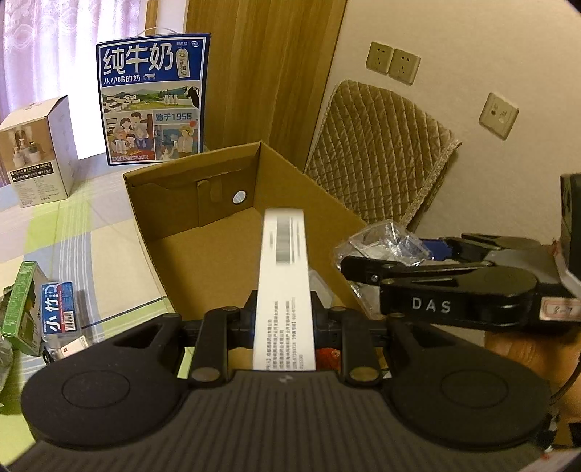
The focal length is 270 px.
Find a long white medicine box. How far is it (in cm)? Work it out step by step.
Location: (284, 275)
Endpoints: (258, 290), (310, 290)
Size in the image = 310 - 258 = 52 px
True size ≈ 2.2 cm
Depth = focal length · true size / size in the image = 270 · 2.2 / 52 = 11.4 cm
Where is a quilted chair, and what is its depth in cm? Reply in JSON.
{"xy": [377, 153], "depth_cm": 70.6}
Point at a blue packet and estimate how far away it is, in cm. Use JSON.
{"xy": [58, 312], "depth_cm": 23.1}
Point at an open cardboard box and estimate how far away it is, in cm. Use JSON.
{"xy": [163, 203], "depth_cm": 35.3}
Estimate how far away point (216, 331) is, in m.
0.084
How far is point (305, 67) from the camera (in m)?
0.745
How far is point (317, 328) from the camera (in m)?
0.102
